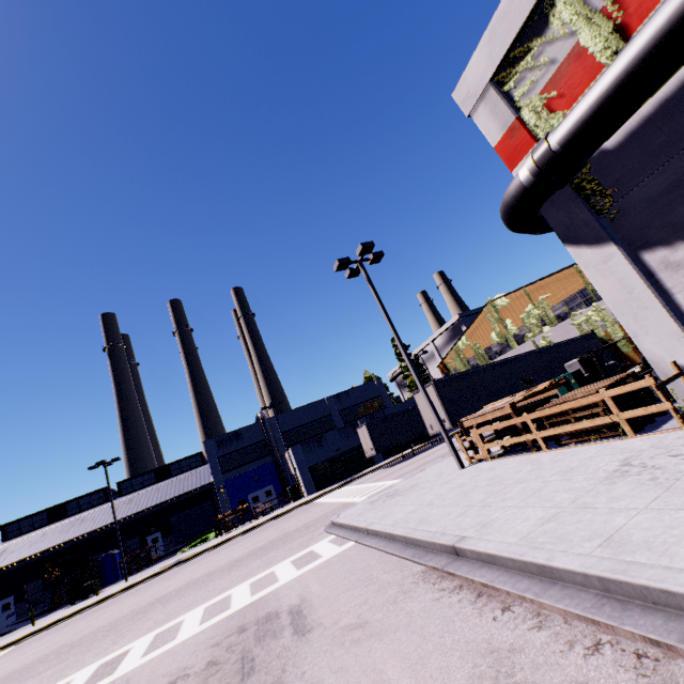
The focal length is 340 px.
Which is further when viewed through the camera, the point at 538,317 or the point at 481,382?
the point at 538,317

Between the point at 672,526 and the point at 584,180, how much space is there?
7727 millimetres

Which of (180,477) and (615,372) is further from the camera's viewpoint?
(180,477)

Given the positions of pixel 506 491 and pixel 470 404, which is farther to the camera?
pixel 470 404

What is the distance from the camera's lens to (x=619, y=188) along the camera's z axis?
25.9 ft

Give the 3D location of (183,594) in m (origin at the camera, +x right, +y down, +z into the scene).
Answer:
(-6.52, 10.38, 14.05)

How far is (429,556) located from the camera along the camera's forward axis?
676 cm

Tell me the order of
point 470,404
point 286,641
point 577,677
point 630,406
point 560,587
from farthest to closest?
point 470,404
point 630,406
point 286,641
point 560,587
point 577,677

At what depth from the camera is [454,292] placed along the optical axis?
69.5 meters

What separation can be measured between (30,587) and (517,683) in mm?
54167

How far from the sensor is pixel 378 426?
30.6 meters

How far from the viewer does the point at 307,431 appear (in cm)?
4441

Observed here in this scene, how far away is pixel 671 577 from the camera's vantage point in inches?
126

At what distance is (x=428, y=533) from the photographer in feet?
24.1

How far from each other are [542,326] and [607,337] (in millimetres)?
5221

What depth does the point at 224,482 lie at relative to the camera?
3941 cm

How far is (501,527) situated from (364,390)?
42900 millimetres

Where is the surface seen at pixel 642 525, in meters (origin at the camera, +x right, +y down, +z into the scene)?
(3.75, 2.29, 4.27)

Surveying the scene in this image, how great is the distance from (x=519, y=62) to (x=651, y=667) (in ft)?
39.6

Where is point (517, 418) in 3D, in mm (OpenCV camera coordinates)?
(5434, 2362, 10570)

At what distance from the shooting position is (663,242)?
7465 mm

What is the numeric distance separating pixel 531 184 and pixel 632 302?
369 cm

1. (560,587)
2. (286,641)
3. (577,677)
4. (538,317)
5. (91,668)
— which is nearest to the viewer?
(577,677)
